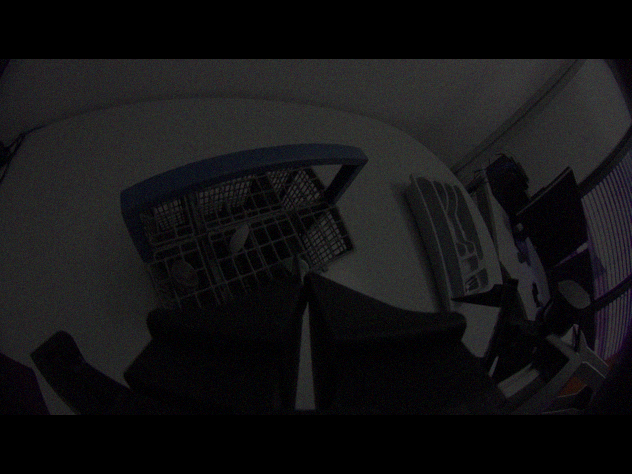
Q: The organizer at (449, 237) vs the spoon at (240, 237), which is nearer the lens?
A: the spoon
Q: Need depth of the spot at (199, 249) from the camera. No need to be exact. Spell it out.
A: nineteen centimetres
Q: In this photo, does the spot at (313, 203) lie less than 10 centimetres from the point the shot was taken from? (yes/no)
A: no
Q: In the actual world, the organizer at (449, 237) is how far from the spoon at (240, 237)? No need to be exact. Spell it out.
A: fifty-two centimetres
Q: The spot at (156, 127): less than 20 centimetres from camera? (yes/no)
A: no
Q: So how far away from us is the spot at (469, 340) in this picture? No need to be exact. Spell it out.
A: forty-two centimetres
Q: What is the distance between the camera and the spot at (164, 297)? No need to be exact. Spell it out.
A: sixteen centimetres
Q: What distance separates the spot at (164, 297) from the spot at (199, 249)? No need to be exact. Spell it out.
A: six centimetres
